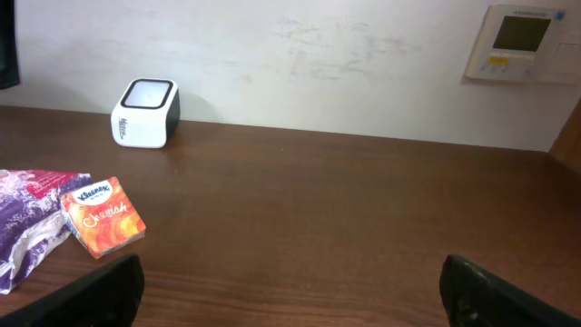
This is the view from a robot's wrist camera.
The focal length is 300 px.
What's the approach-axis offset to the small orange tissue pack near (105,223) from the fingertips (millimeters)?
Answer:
About 173 mm along the axis.
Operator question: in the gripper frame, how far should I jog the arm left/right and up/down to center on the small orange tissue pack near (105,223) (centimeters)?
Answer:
Move 18.7 cm to the left and 11.0 cm down.
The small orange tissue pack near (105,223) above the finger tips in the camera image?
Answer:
Yes.
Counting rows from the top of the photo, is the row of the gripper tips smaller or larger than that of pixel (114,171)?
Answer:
The row number is larger for the gripper tips.
